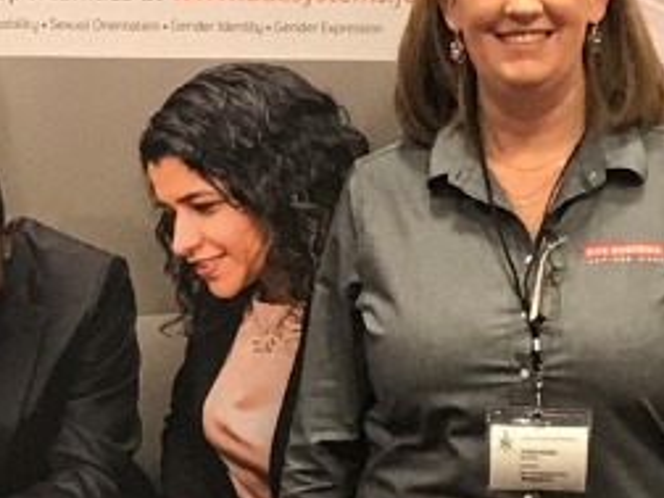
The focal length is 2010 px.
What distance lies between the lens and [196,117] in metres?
2.67

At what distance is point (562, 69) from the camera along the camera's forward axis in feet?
7.05

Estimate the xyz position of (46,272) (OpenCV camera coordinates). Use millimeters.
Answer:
(-378, 30, 2647)

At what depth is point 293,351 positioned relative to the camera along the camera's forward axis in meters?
2.71

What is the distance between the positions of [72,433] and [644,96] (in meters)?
0.90

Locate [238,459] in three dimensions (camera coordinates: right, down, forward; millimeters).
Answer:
(-125, 284, 2708)

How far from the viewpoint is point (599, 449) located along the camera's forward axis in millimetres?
2126

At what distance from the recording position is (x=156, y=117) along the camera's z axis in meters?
2.67

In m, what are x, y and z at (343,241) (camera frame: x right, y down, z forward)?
(0.01, -0.01, 2.25)

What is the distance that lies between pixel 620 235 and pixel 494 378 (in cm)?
20

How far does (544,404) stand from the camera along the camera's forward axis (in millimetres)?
2112

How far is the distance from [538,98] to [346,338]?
0.33 meters

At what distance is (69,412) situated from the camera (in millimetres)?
2657

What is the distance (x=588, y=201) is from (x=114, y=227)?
76cm

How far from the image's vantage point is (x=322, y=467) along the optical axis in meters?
2.25

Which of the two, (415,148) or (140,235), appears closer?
(415,148)

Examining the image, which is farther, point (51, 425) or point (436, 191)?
point (51, 425)

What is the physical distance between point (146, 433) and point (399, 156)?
641mm

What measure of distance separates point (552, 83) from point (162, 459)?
0.84 metres

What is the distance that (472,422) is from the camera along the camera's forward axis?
2.13 m
